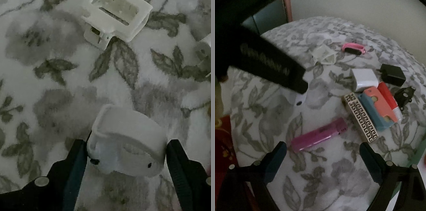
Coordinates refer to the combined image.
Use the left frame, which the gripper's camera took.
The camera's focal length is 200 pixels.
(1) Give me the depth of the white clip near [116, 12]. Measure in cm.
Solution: 16.7 cm.
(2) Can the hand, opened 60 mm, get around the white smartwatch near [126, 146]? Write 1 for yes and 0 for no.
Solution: 1
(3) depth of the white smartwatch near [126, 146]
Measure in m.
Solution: 0.120 m.
